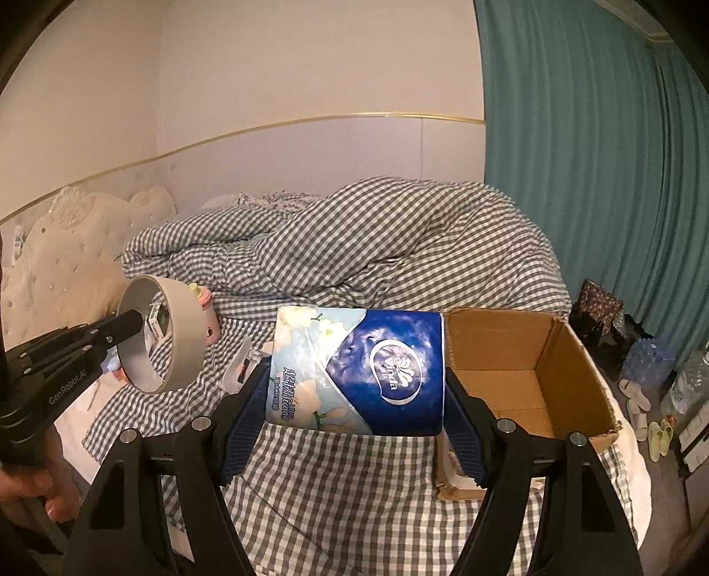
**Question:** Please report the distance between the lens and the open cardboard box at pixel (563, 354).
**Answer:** 35.9 centimeters

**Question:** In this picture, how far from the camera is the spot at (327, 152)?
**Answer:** 126.5 centimeters

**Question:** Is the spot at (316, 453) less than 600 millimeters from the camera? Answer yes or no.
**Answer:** yes

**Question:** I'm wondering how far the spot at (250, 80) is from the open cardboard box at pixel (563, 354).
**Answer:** 176.4 centimeters

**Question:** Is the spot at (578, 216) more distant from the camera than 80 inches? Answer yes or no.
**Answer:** no

